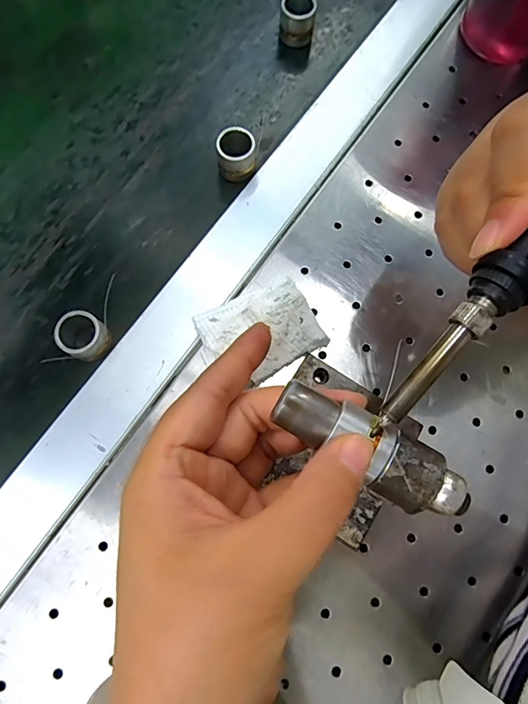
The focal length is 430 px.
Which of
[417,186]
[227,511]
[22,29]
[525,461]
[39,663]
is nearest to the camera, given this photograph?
[227,511]

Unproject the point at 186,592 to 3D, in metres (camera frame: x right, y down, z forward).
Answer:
(-0.024, 0.073, 0.131)

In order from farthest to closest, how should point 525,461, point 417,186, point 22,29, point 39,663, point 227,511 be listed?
point 22,29 → point 417,186 → point 525,461 → point 39,663 → point 227,511

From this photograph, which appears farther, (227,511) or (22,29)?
(22,29)

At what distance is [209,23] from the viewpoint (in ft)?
1.061

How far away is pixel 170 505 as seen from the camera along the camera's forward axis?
0.473ft

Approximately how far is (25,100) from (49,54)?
0.143ft

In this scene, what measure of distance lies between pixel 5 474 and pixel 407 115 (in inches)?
13.60

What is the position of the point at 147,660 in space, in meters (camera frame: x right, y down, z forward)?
(-0.034, 0.091, 0.127)

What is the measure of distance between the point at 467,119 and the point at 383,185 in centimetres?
8.4

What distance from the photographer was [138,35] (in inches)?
12.42

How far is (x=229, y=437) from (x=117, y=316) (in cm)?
12.6

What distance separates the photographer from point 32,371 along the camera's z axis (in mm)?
257

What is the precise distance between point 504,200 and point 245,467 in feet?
0.475

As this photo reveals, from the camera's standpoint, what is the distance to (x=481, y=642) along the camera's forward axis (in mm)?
235

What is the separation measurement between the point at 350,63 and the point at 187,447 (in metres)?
0.301

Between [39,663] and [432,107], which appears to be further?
[432,107]

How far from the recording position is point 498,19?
312 mm

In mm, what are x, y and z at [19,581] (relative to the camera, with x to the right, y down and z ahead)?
(-130, 122, 228)

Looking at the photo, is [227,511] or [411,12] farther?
[411,12]

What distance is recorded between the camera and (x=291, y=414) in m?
0.161

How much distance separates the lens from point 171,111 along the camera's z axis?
0.301 metres

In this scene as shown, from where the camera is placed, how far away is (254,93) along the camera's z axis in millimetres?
308
